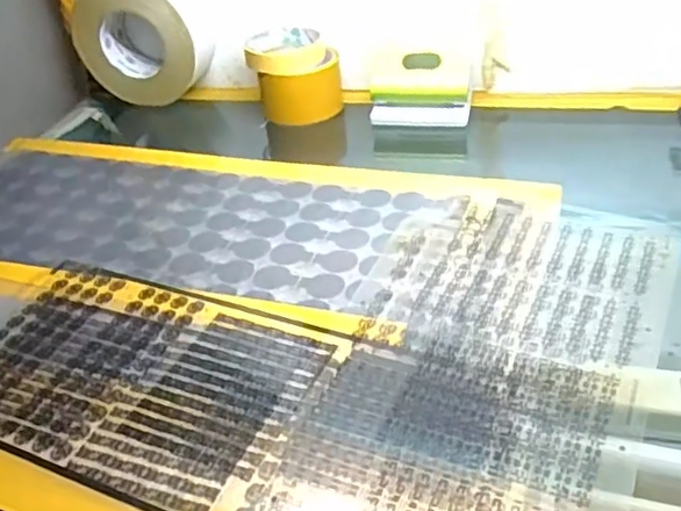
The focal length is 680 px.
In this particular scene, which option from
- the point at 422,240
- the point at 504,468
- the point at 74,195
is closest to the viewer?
the point at 504,468

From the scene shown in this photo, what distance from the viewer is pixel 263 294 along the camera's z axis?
1.593 ft

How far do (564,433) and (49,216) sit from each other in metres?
0.467

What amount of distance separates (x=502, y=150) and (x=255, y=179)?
0.301m

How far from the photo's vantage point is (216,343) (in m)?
0.445

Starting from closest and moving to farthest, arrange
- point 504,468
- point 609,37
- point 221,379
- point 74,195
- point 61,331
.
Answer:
point 504,468 < point 221,379 < point 61,331 < point 74,195 < point 609,37

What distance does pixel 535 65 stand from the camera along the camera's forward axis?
72.3 centimetres

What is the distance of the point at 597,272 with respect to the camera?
469mm

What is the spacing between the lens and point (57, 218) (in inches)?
23.54

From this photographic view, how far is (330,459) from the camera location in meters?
0.357

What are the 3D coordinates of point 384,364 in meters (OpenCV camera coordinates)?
(0.027, 0.067, 0.414)

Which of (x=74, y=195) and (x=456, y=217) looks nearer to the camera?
(x=456, y=217)

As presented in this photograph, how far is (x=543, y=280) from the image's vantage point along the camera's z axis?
0.467m

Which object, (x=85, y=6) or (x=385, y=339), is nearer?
(x=385, y=339)

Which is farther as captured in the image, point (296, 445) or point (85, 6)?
point (85, 6)

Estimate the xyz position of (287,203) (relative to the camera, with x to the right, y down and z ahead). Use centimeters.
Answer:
(-4.5, -4.4, 57.9)

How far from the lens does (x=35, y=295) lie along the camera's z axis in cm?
49.8

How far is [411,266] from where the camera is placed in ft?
1.616

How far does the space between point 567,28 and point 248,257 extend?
436 millimetres

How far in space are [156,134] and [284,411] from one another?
0.556 metres

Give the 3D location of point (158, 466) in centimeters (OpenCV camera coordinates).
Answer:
(-9.9, 11.5, 36.7)

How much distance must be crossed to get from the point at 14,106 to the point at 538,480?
950 millimetres

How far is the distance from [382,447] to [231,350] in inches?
5.10
